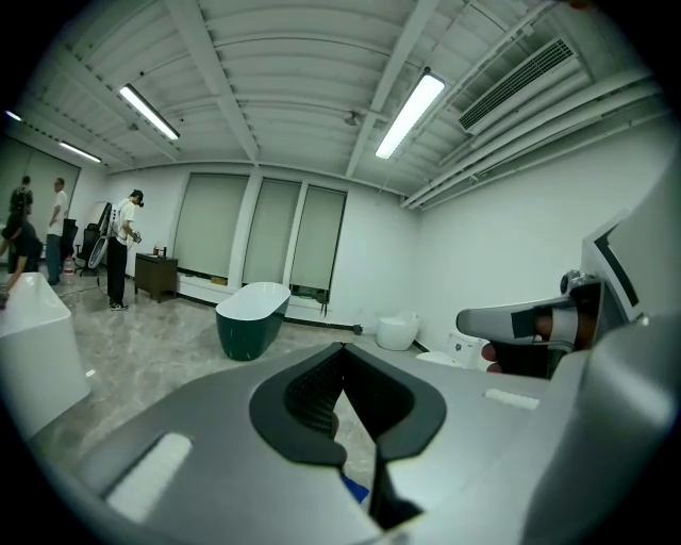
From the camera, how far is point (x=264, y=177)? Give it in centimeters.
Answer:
262.1 centimeters
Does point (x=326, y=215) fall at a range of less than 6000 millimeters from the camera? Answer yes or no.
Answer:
yes
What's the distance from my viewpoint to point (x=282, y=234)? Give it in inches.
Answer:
108.0 inches
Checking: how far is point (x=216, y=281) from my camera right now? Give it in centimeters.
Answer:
244.7 centimeters
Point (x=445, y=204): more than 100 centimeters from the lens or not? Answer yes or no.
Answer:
yes
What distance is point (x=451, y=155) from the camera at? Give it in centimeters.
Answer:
165.1 centimeters
